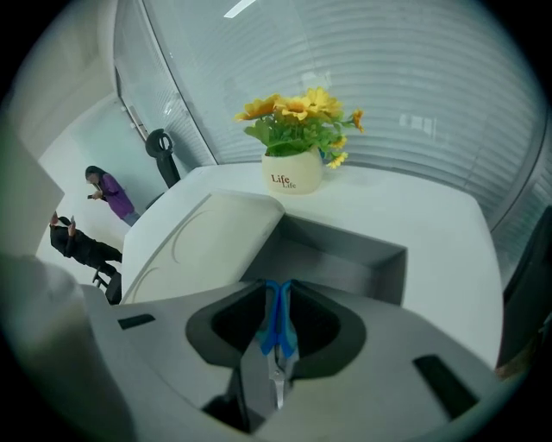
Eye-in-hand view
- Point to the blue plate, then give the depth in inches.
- Not in the image
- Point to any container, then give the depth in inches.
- x=345, y=258, 5.4 inches
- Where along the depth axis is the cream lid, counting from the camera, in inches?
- ~5.3 inches
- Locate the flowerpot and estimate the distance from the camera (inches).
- x=293, y=177, 8.7 inches
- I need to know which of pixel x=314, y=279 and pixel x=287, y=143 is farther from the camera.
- Pixel x=287, y=143
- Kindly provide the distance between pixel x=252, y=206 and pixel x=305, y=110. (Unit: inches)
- ~5.2 inches
